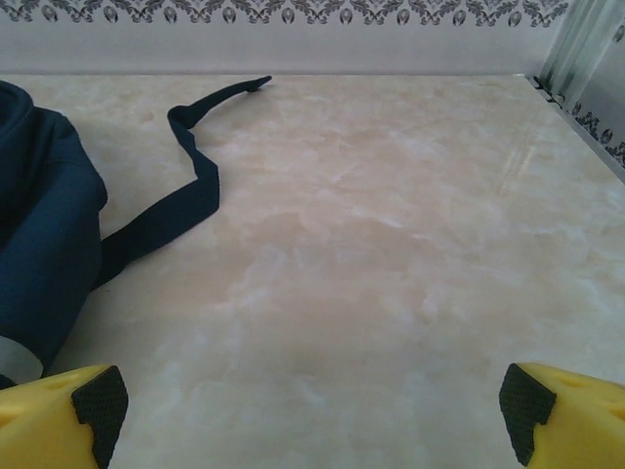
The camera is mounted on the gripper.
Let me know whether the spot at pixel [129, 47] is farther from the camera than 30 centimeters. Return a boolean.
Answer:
True
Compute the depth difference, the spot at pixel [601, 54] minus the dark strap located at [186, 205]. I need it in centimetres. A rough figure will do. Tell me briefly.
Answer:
15 centimeters behind.
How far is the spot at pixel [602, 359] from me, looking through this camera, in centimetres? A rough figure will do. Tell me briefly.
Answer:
It's about 19 centimeters away.
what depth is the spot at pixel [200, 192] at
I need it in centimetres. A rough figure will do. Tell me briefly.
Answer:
Approximately 25 centimeters.
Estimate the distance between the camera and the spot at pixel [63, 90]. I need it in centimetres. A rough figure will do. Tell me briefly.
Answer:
It's about 36 centimeters away.
